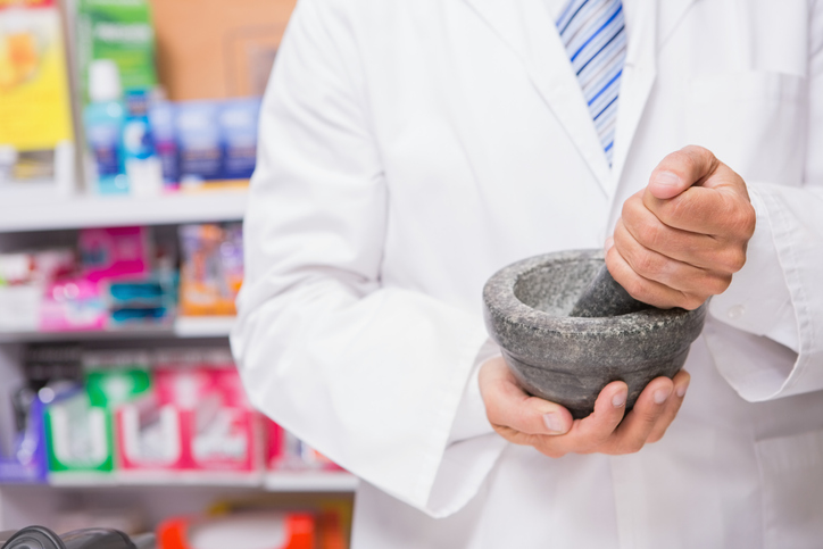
Prompt: How far is the stone pestle located at <605, 299> from where the picture was taken?
Response: roughly 64.0 centimetres

Prompt: Please identify which of the green box located at <91, 419> and the spot at <399, 249> is nearest the camera.
Response: the spot at <399, 249>

Prompt: How far into the scene is the plastic bottle located at <106, 126>, counting from the camera?
Response: roughly 119.9 centimetres

Prompt: So how far is the stone pestle located at <605, 299> from the green box located at <91, 419>?
Response: roughly 84.5 centimetres

Prompt: Can you tell if the spot at <626, 251> is closer to the camera than the spot at <782, 26>? Yes or no?
Response: yes

Prompt: Please report the distance between the lens and the spot at <288, 75>.
Response: roughly 81.1 centimetres

